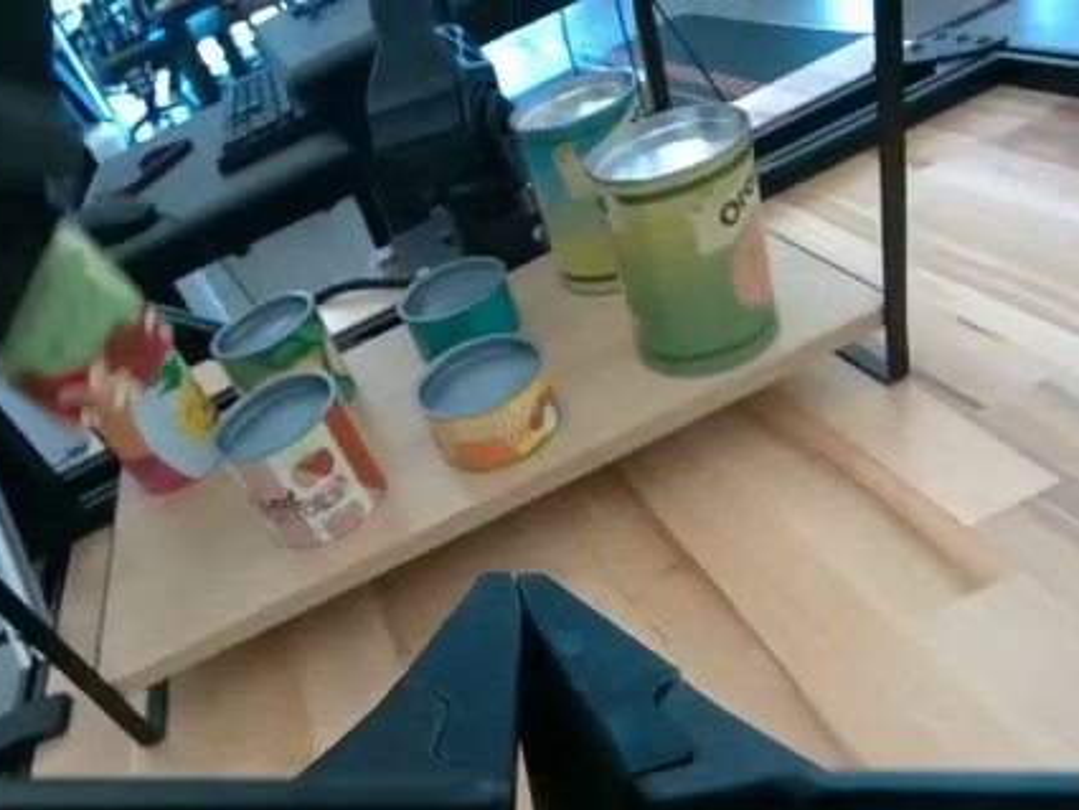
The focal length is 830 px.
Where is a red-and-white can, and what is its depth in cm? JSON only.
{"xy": [303, 458], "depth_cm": 36.7}
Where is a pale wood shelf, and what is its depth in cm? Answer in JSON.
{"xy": [707, 405], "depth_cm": 37.7}
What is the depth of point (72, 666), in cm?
35.4
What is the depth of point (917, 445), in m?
0.360
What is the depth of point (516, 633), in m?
0.085
